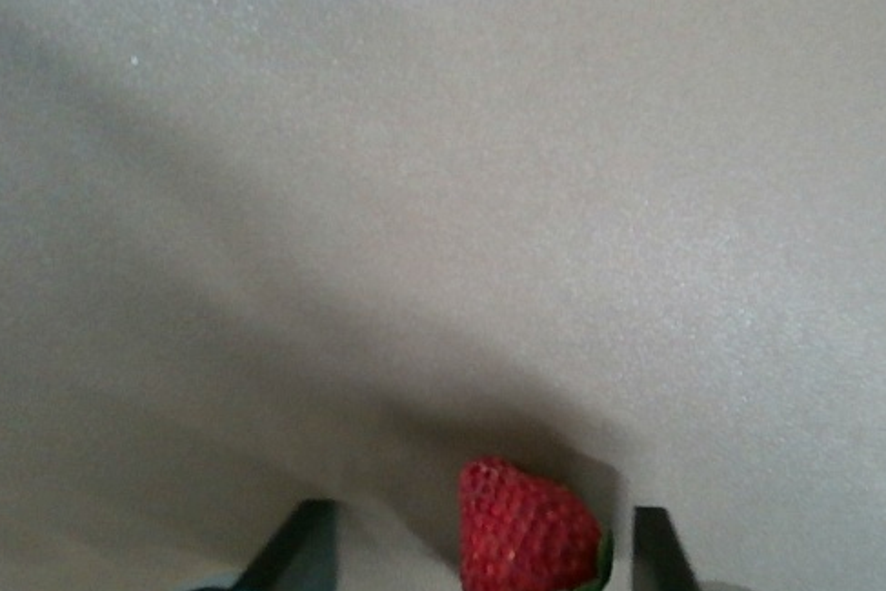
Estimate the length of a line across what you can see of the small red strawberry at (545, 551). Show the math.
True size ≈ 3.0 cm
Endpoints: (461, 551), (610, 551)
Size in the image = 610 - 461 = 149 px
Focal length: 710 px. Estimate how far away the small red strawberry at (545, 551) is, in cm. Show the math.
Distance from the camera = focal length · true size / size in the image = 710 · 3.0 / 149 = 14.3 cm
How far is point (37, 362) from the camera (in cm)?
13.3
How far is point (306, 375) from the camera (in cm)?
14.1
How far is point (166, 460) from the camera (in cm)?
14.0
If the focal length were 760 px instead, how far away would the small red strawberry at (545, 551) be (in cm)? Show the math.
Distance from the camera = focal length · true size / size in the image = 760 · 3.0 / 149 = 15.3 cm
